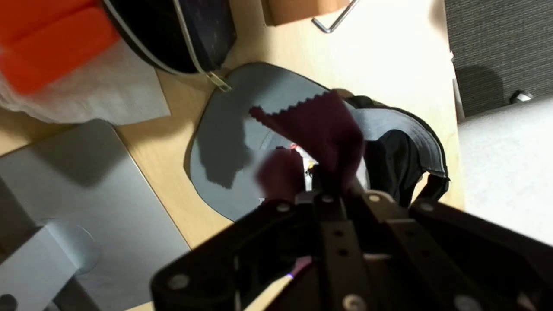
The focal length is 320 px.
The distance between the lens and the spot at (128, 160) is 14 in.
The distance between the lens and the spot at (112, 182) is 14 in.
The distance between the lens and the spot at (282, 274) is 5 in.
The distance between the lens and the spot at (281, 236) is 5 in.
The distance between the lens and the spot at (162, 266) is 16 in.
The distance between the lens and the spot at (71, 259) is 16 in.
